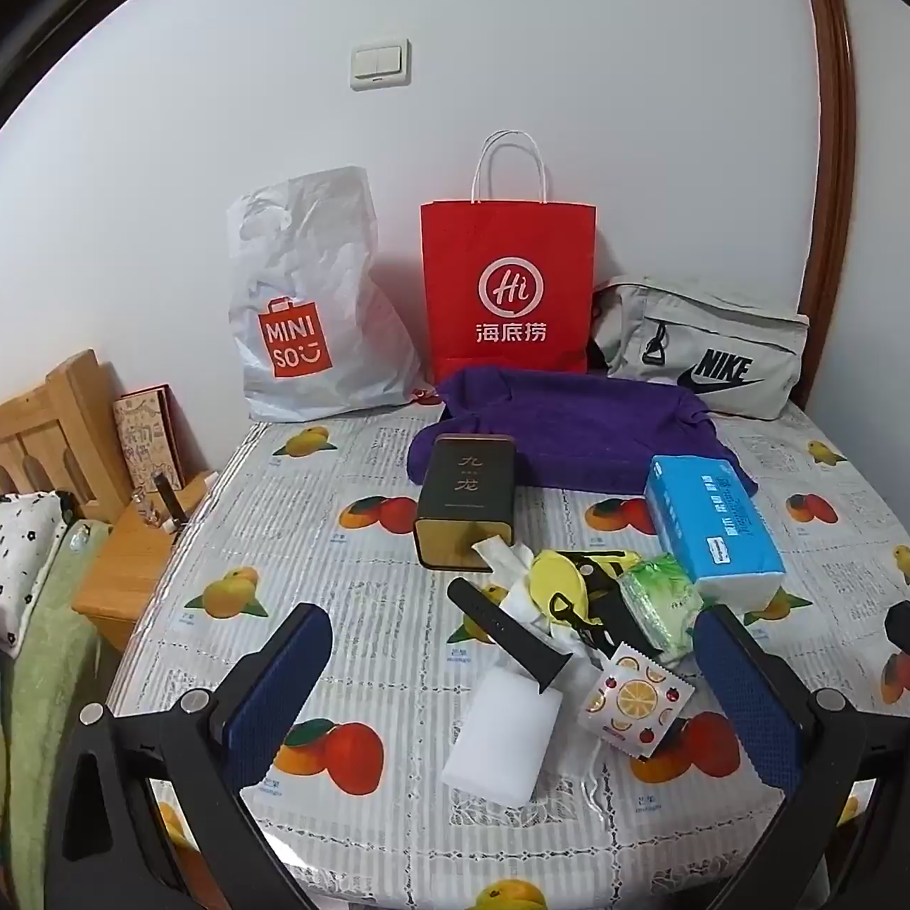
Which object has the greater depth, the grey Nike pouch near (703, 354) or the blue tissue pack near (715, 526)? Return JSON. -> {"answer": "grey Nike pouch"}
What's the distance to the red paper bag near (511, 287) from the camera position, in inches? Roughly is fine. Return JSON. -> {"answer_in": 21}
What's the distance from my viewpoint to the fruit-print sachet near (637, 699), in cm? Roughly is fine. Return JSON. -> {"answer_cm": 25}
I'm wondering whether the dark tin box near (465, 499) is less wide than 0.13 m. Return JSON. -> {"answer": true}
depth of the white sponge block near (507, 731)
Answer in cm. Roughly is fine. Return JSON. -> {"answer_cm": 23}
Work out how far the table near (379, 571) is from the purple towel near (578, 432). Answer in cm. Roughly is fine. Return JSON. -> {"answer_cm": 30}
